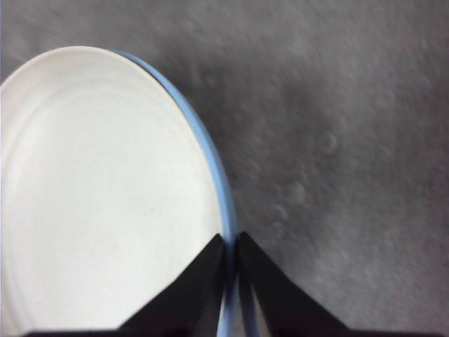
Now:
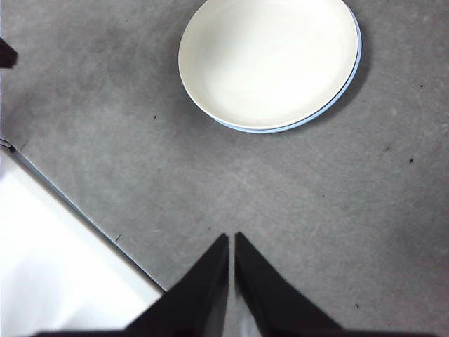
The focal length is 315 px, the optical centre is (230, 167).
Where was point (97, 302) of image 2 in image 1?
out of view
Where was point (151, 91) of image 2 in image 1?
out of view
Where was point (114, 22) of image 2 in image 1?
out of view
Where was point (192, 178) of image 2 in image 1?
out of view
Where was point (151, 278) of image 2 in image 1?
out of view
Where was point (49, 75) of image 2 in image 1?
out of view
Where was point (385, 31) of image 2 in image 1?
hidden
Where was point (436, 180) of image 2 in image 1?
hidden
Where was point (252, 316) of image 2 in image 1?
on the gripper
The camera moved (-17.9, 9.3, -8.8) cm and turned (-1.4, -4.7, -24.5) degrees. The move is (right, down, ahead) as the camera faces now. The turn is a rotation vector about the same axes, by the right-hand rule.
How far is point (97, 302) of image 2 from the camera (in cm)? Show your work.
Same point in image 1: out of view, so can't triangulate
Estimated depth: about 35.9 cm
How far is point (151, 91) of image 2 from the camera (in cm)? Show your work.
Same point in image 1: out of view, so can't triangulate
Estimated depth: about 43.1 cm
